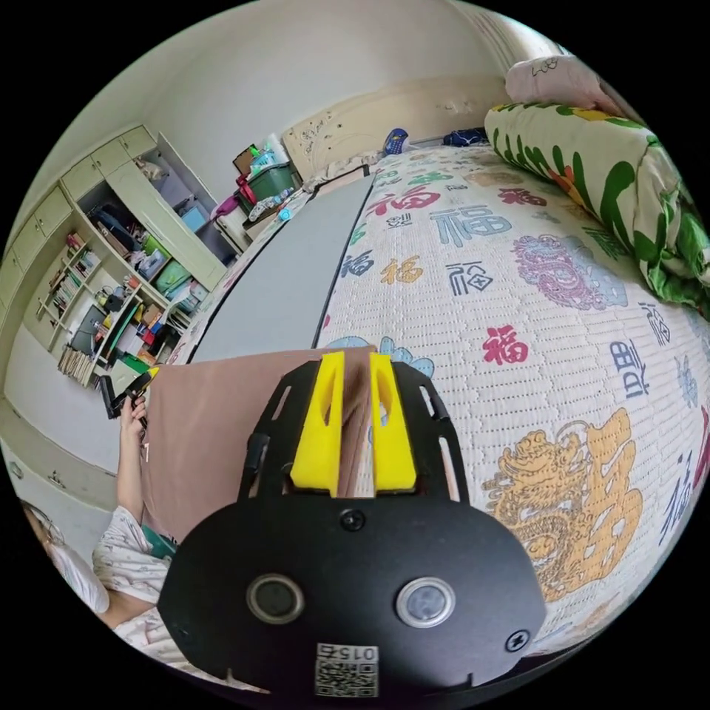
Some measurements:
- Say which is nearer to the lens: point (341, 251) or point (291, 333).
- That would be point (291, 333).
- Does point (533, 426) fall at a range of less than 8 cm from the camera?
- no
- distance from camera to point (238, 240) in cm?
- Close to 222.4 cm.
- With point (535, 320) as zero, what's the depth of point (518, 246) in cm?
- Approximately 6.9 cm.
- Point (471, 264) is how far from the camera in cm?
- It's about 30.7 cm away.
